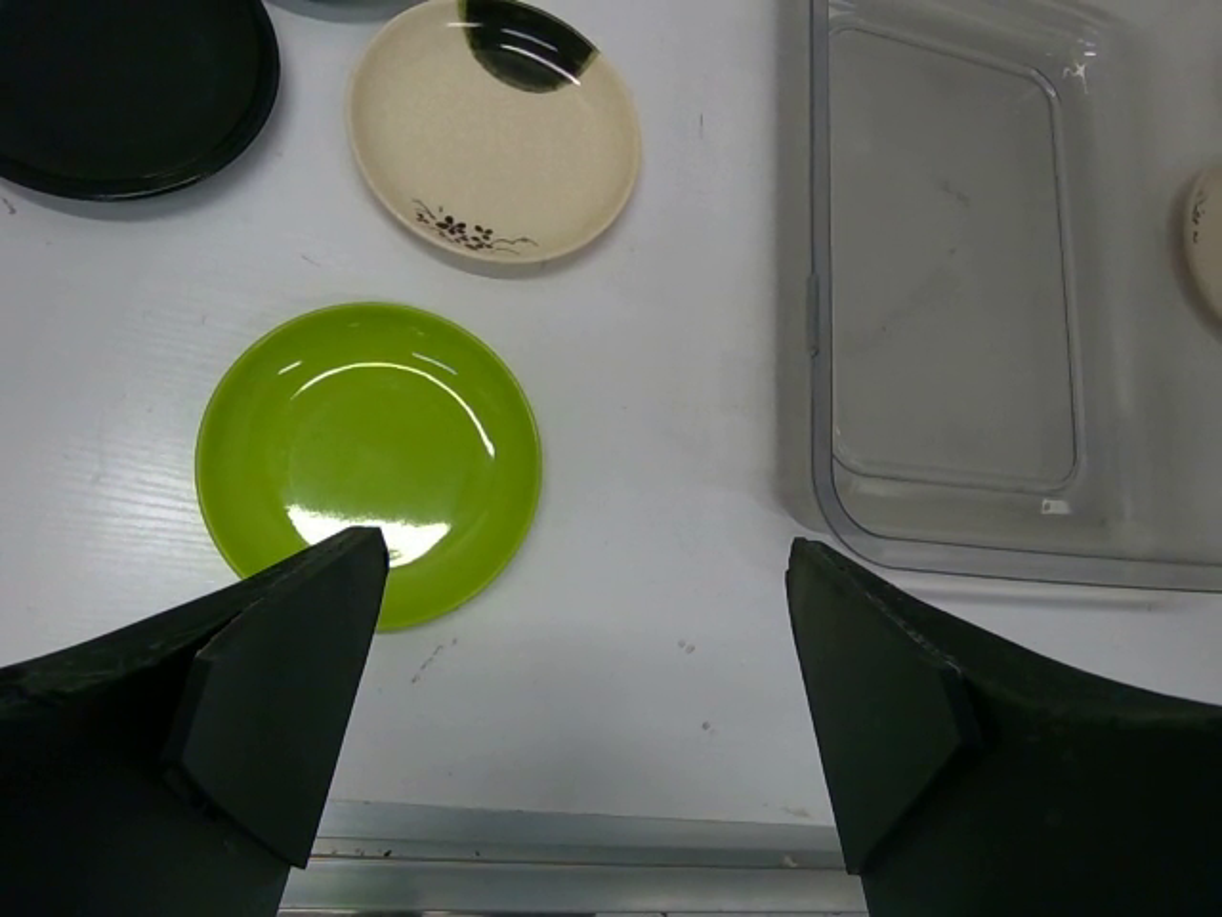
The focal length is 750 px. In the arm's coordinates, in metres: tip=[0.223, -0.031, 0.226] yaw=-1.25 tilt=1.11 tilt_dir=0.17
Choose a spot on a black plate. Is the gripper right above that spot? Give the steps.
Black plate: pixel (125, 96)
Spot straight below the gripper: (473, 588)
Gap right in the image ≈ -0.171 m
Gap up in the image ≈ 0.224 m
Image right, in the arm's axes = (cos(yaw), sin(yaw)) = (cos(-1.25), sin(-1.25)) = (0.315, -0.949)
Image up, in the arm's axes = (-sin(yaw), cos(yaw)) = (0.949, 0.315)
Move = gap right × image right + gap up × image up = -0.171 × (0.315, -0.949) + 0.224 × (0.949, 0.315) = (0.159, 0.233) m
New position = tip + move = (0.223, -0.031) + (0.159, 0.233) = (0.382, 0.202) m
Length of the move = √(0.159² + 0.233²) = 0.282 m
Lined up (within 0.02 m)? 0.282 ≥ 0.02, so no
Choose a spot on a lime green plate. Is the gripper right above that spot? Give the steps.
Lime green plate: pixel (373, 449)
Spot straight below the gripper: (473, 588)
Gap right in the image ≈ -0.049 m
Gap up in the image ≈ 0.065 m
Image right, in the arm's axes = (cos(yaw), sin(yaw)) = (cos(-1.25), sin(-1.25)) = (0.315, -0.949)
Image up, in the arm's axes = (-sin(yaw), cos(yaw)) = (0.949, 0.315)
Move = gap right × image right + gap up × image up = -0.049 × (0.315, -0.949) + 0.065 × (0.949, 0.315) = (0.046, 0.067) m
New position = tip + move = (0.223, -0.031) + (0.046, 0.067) = (0.269, 0.036) m
Length of the move = √(0.046² + 0.067²) = 0.081 m
Lined up (within 0.02 m)? 0.081 ≥ 0.02, so no
